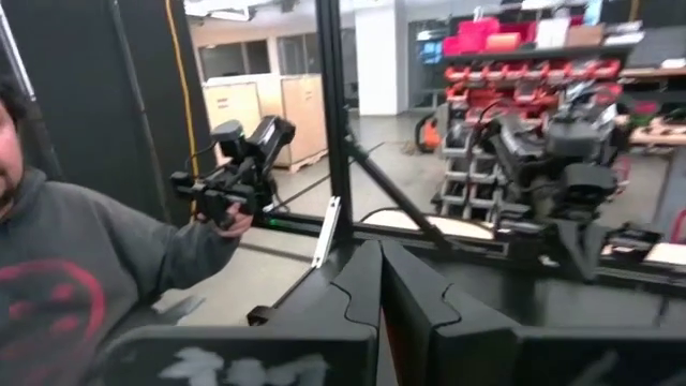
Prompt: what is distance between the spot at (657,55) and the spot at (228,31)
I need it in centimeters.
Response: It's about 439.1 centimeters.

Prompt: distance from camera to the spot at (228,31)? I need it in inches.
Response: It's 172.6 inches away.

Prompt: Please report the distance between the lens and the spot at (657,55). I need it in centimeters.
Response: Approximately 271.3 centimeters.

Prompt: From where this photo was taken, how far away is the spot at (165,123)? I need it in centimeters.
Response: It's 236.2 centimeters away.

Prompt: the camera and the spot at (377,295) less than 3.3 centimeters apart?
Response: no

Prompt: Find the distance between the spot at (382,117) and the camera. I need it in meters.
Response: Approximately 5.067 meters.

